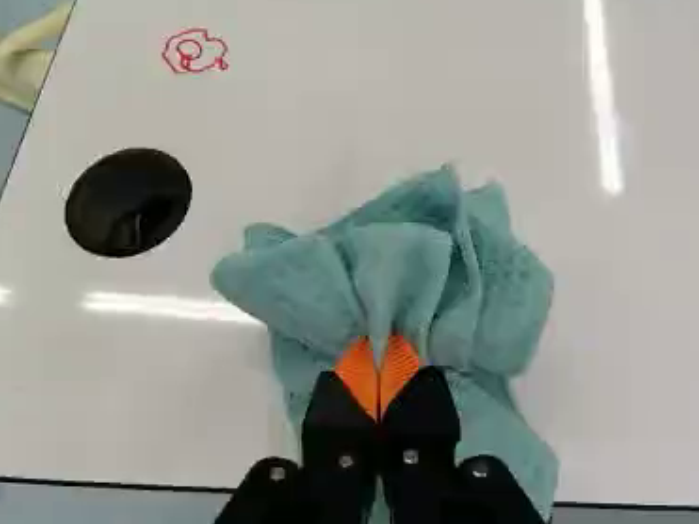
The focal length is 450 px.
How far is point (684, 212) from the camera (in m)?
0.317
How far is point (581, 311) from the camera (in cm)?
29.1
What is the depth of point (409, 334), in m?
0.188
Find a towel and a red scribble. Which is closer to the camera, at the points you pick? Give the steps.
Towel: pixel (426, 264), depth ≈ 18.6 cm
Red scribble: pixel (193, 51), depth ≈ 37.3 cm
Comparison: 18.6 < 37.3
Answer: towel
